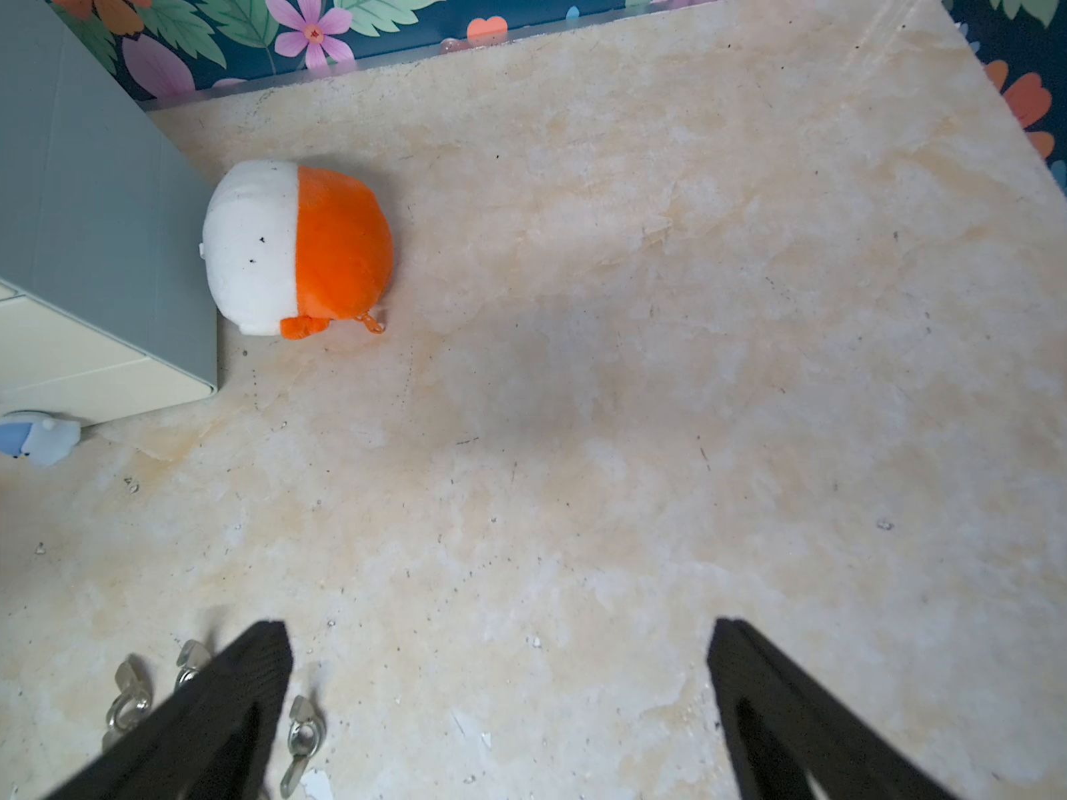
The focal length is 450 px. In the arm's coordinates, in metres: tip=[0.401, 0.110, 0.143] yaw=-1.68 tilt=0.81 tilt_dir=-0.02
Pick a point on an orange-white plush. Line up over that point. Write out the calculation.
Orange-white plush: pixel (299, 251)
Spot straight below the gripper: (506, 603)
Gap right in the image ≈ -0.097 m
Gap up in the image ≈ 0.151 m
Image right, in the arm's axes = (cos(yaw), sin(yaw)) = (cos(-1.68), sin(-1.68)) = (-0.109, -0.994)
Image up, in the arm's axes = (-sin(yaw), cos(yaw)) = (0.994, -0.109)
Move = gap right · image right + gap up · image up = -0.097 · (-0.109, -0.994) + 0.151 · (0.994, -0.109) = (0.161, 0.080) m
Goal = tip + move = (0.401, 0.110) + (0.161, 0.080) = (0.562, 0.190) m
Length of the move = √(0.161² + 0.080²) = 0.180 m
Lined up before the move (within 0.02 m)? 0.180 ≥ 0.02, so no
